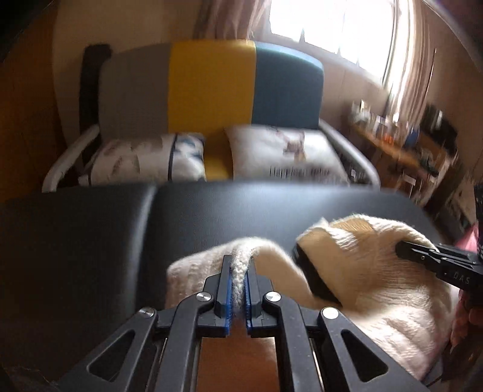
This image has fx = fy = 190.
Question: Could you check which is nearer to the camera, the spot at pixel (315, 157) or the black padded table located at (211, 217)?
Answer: black padded table located at (211, 217)

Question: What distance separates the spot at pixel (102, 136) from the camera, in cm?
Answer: 68

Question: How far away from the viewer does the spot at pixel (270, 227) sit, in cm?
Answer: 32

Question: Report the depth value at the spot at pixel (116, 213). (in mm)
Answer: 299

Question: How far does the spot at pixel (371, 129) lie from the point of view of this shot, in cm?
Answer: 95

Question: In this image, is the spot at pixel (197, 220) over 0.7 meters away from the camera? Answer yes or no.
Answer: No

